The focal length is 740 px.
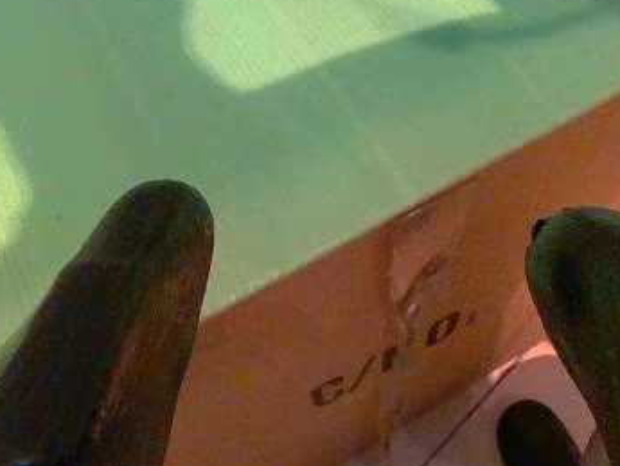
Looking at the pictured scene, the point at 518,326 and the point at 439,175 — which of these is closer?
the point at 439,175

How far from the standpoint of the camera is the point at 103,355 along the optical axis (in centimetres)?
6.6

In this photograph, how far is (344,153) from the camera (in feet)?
0.82

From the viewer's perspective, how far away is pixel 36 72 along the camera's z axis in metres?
0.27

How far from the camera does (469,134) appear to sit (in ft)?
0.83

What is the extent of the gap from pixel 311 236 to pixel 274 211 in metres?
0.01

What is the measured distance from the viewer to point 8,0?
28.5 centimetres

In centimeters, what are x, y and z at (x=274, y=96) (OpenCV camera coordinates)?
(-1.3, -5.0, 25.9)

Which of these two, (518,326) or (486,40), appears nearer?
(486,40)

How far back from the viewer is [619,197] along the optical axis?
41.6cm

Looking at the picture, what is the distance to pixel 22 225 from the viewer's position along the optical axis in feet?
0.79

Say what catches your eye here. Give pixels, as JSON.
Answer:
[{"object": "brown cardboard box", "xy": [466, 301]}]

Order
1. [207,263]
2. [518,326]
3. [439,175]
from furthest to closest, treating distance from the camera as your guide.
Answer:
[518,326]
[439,175]
[207,263]

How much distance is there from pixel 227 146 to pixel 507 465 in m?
0.54

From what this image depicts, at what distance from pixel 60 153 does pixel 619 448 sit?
215 millimetres

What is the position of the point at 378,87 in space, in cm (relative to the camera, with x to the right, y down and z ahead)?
(2.5, -5.3, 25.9)

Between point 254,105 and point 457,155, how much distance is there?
0.244 ft

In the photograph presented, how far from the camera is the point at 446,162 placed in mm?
248
